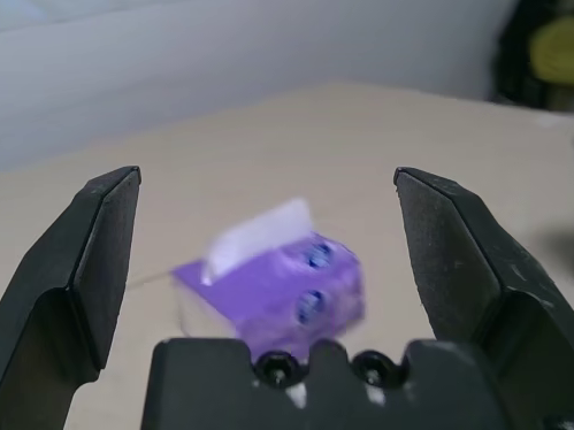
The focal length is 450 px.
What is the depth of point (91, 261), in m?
0.085
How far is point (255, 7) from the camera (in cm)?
148.1
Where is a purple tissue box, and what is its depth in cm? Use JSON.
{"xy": [296, 294], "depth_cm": 31.1}
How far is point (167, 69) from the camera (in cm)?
141.5
